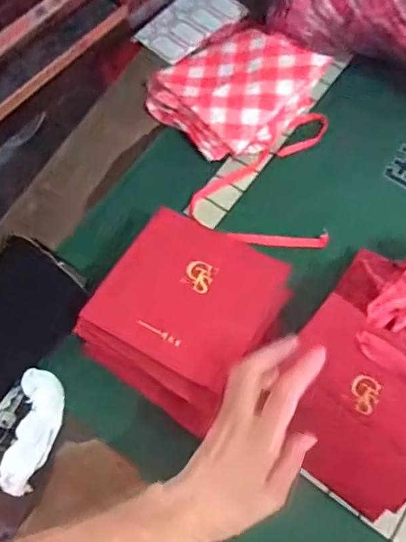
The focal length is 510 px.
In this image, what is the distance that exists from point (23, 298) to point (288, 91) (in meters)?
0.351

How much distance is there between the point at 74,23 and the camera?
1.511 feet

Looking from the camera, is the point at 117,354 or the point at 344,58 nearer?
the point at 117,354

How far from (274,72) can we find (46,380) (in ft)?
1.321

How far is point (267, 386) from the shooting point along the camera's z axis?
36.5 cm

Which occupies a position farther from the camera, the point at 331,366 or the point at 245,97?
the point at 245,97

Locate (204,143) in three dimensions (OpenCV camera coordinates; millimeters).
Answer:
(1, -142, 577)

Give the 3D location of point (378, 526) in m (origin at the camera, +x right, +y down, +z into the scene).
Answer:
(0.150, 0.219, 0.440)

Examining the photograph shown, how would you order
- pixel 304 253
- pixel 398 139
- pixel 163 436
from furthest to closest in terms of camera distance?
pixel 398 139 → pixel 304 253 → pixel 163 436

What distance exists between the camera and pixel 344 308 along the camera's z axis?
0.415 meters

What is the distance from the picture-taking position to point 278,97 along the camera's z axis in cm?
55.8

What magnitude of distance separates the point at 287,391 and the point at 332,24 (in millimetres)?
421

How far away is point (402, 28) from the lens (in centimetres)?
55.7

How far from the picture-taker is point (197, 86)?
22.90 inches

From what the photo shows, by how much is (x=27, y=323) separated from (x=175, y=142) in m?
0.261

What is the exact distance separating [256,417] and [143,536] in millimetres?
114

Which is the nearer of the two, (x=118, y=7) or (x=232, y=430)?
(x=232, y=430)

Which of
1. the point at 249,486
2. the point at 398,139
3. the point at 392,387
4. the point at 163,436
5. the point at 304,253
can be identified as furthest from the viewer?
the point at 398,139

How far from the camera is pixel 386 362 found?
0.408 m

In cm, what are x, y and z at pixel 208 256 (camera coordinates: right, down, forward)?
(0.5, -1.3, 47.6)

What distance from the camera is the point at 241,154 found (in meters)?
0.574

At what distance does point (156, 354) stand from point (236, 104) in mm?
294

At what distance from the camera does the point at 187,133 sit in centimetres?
58.6
